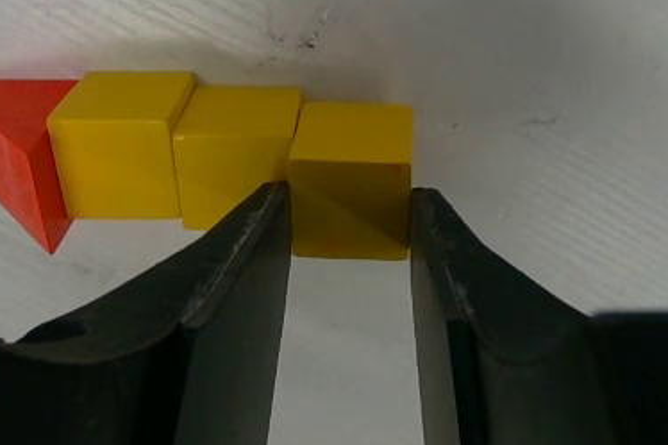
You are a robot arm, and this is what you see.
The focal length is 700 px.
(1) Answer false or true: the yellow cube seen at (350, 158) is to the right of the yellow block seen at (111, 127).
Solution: True.
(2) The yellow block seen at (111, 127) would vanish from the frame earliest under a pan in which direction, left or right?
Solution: Right.
